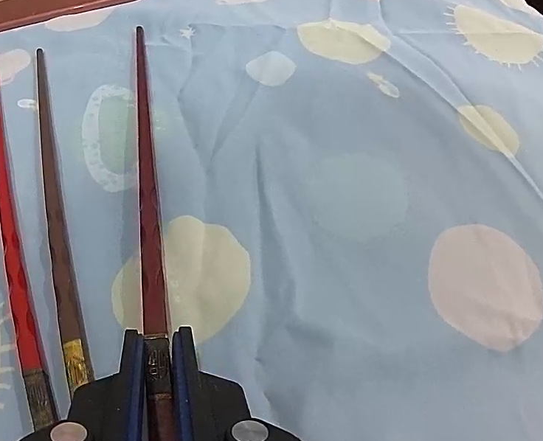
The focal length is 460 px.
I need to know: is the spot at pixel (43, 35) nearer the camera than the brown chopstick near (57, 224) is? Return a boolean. False
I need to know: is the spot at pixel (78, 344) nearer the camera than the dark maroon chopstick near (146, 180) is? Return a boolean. True
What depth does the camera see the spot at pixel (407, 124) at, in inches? 7.6 inches.
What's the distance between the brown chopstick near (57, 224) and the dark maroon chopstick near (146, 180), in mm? 38 millimeters.
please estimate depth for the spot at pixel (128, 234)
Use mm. 158 millimeters.
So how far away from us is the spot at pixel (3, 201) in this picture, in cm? 16.1 centimeters.
